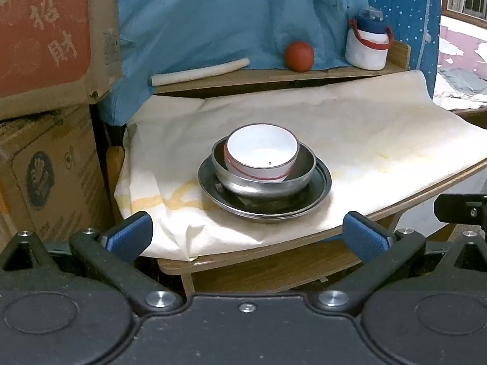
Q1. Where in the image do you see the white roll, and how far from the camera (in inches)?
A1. column 201, row 72, 24.6 inches

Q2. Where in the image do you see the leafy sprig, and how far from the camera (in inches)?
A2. No leafy sprig in view, so I can't say.

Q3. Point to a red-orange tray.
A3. There isn't a red-orange tray in this view.

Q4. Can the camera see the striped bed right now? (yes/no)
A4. No

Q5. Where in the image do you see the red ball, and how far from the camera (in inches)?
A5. column 298, row 56, 26.2 inches

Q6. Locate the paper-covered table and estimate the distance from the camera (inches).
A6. column 382, row 148, 20.2 inches

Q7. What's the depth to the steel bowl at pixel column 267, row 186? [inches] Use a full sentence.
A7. From the viewpoint of this photo, the steel bowl at pixel column 267, row 186 is 13.5 inches away.

